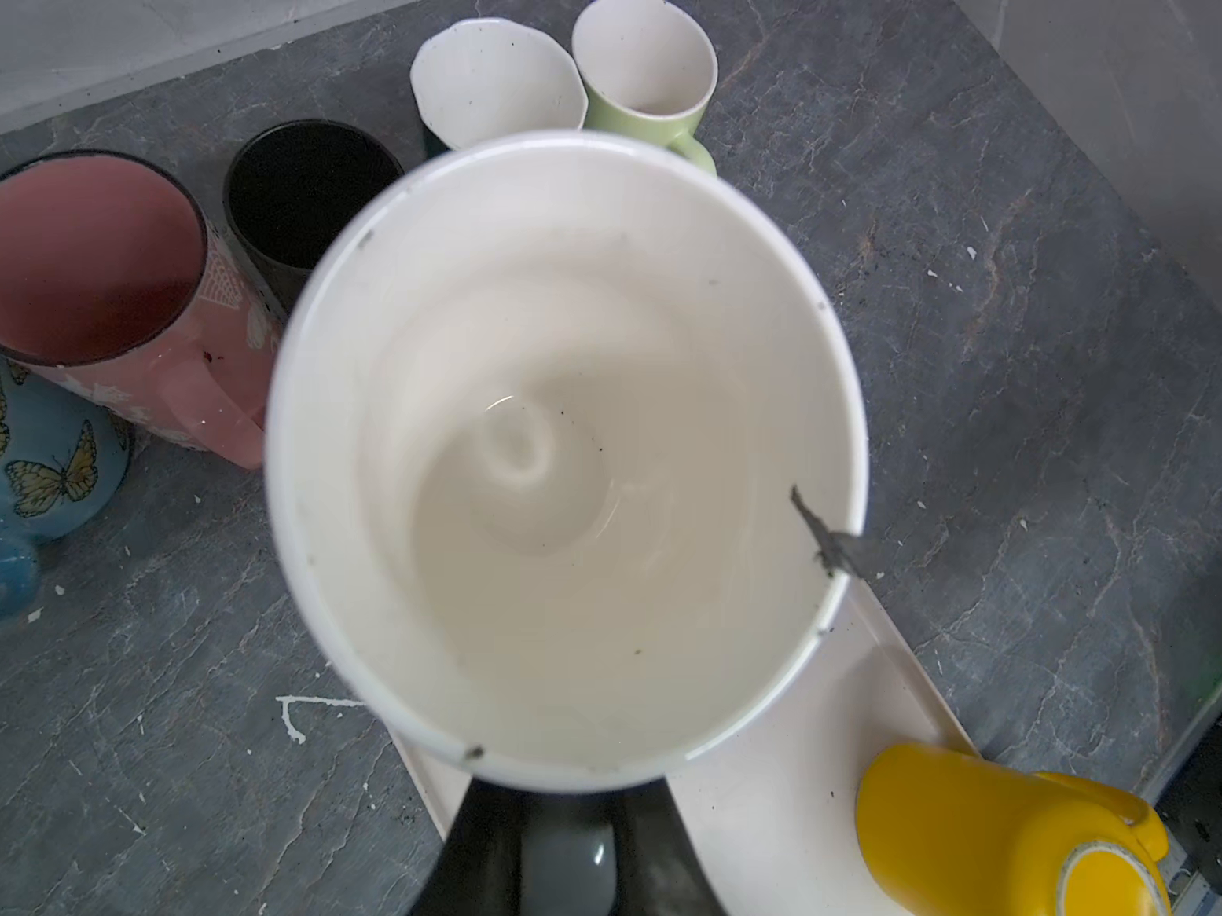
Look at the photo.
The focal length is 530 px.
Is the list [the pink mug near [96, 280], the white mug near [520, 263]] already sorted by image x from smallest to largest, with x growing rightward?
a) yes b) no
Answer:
a)
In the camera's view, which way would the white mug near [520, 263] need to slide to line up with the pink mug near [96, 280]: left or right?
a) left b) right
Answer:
a)
